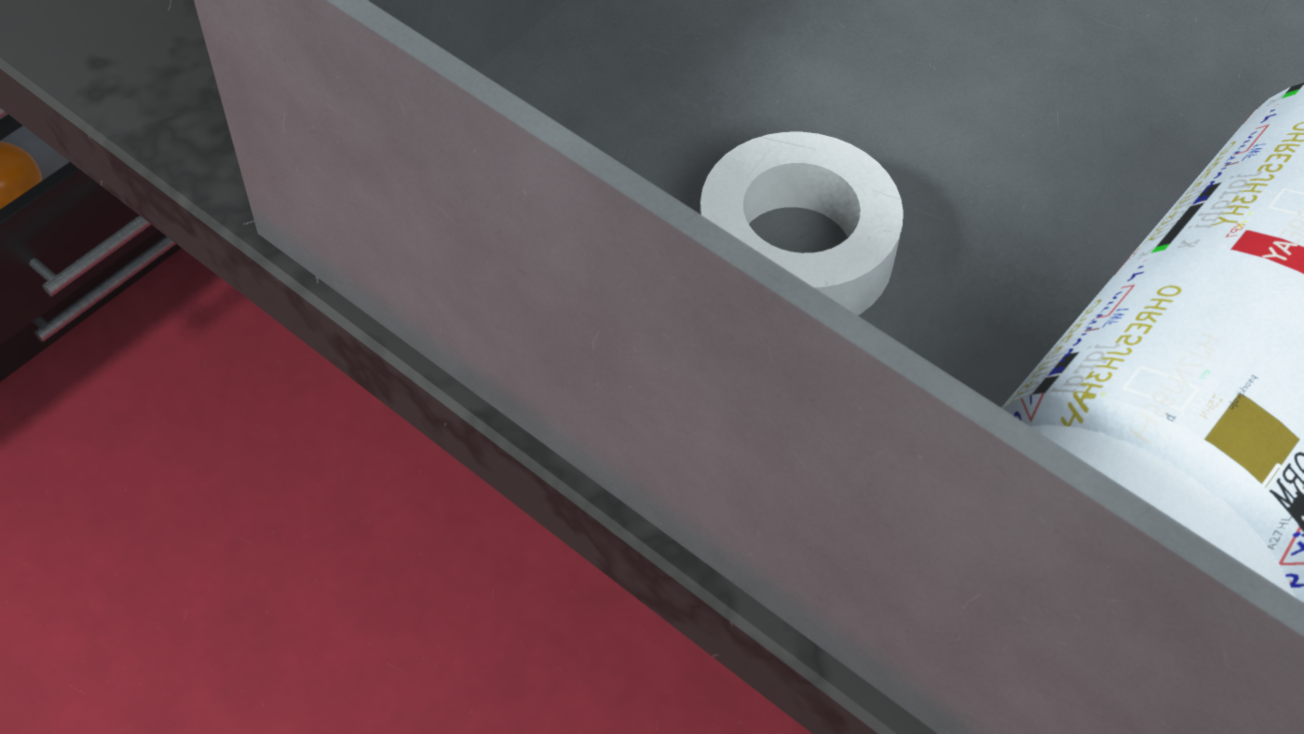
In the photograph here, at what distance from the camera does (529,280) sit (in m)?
0.379

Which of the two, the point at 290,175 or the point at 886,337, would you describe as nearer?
the point at 886,337

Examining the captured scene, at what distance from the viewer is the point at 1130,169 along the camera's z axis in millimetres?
490

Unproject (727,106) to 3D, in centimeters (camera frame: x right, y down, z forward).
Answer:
(2.3, -7.8, 50.1)

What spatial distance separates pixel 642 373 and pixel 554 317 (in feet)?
0.086

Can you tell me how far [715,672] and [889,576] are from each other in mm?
970

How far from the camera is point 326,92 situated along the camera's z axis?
38.5cm

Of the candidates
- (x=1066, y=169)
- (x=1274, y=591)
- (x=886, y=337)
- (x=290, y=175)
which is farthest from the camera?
(x=1066, y=169)

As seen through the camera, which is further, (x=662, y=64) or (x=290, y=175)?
(x=662, y=64)

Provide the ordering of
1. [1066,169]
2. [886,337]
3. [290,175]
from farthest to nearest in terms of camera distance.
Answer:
[1066,169] > [290,175] > [886,337]

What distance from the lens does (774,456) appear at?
0.357 meters

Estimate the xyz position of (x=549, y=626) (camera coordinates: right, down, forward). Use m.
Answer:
(-0.082, 0.206, 1.327)

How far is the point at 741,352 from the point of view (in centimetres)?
33.7

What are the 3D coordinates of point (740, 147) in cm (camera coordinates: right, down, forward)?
(2.5, -6.1, 46.6)

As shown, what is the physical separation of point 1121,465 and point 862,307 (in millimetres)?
130

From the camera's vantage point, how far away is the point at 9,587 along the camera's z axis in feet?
4.385

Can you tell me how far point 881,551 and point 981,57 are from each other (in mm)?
217

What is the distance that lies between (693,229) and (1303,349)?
133 mm

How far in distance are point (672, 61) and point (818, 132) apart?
5.1 centimetres

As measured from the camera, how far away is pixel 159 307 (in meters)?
1.497

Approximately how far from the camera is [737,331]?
13.11 inches

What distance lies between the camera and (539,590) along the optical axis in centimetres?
134.5

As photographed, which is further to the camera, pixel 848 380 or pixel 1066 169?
pixel 1066 169
